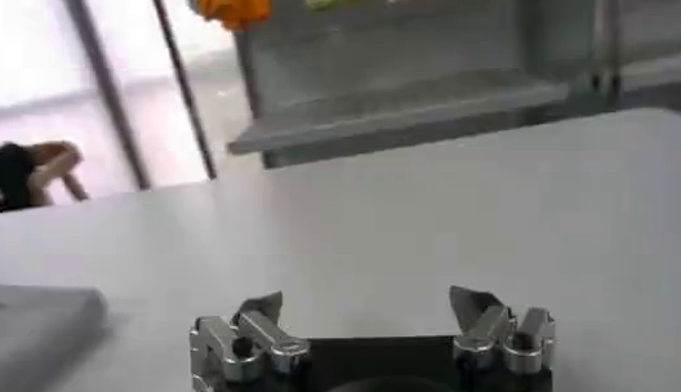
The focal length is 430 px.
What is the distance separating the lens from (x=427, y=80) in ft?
4.702

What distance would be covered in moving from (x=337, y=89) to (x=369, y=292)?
124.0cm

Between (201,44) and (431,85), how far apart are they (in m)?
0.782

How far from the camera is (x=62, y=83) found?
1777mm

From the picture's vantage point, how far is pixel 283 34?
1.411 m

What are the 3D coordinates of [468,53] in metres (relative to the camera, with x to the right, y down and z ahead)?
(0.419, -0.464, 1.390)

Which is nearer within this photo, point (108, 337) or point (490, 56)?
point (108, 337)

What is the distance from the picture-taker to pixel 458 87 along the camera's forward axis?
55.20 inches

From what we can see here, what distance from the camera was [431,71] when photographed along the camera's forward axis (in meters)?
1.419

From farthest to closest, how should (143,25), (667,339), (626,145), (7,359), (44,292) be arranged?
(143,25) → (626,145) → (44,292) → (7,359) → (667,339)

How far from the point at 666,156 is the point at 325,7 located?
0.794 meters

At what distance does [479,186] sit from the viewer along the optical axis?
456mm

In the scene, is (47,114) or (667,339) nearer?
(667,339)

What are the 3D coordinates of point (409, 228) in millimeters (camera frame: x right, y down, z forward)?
(62, 30, 379)

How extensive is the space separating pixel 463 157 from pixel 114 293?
0.421 m

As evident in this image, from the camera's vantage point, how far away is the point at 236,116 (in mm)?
1514

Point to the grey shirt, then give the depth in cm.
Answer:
[10,333], 29.4 cm

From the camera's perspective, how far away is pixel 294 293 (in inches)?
12.09
